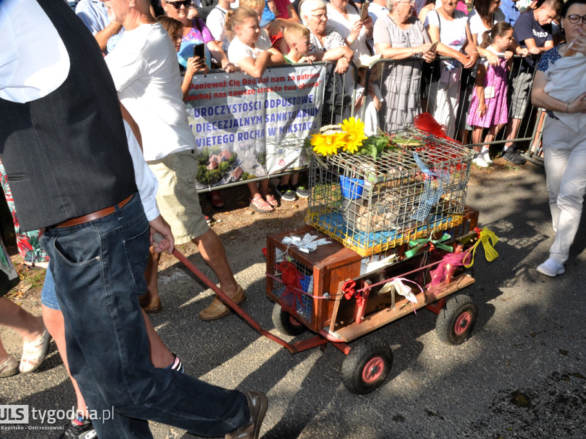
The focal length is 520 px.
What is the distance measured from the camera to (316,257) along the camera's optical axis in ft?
10.1

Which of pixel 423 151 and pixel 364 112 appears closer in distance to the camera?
pixel 423 151

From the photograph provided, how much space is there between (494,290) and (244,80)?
3.08 metres

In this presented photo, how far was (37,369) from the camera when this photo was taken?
341cm

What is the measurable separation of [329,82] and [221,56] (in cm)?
127

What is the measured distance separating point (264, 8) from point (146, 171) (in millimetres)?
4516

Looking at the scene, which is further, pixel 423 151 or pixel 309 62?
pixel 309 62

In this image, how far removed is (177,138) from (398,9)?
3817 mm

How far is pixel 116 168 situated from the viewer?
2.09 metres

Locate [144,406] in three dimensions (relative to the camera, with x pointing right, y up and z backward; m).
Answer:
(-0.63, -0.79, -2.22)

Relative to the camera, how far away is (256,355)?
3576mm

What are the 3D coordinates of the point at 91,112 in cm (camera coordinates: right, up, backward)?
(-74, 40, -195)

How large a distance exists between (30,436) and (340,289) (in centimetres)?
191

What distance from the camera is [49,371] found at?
3.40m

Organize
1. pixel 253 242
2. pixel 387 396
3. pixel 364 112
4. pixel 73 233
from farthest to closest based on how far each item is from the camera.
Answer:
pixel 364 112 > pixel 253 242 > pixel 387 396 > pixel 73 233

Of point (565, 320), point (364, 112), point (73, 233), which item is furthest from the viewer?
point (364, 112)

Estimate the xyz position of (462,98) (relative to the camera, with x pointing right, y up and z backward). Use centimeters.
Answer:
(234, 167, -715)

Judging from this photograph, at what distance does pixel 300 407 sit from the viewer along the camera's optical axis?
10.3 feet

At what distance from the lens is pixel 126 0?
3176 mm

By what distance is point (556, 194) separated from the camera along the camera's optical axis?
4718mm

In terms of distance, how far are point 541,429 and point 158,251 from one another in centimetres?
239

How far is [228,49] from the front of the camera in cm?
536

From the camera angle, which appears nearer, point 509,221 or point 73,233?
point 73,233
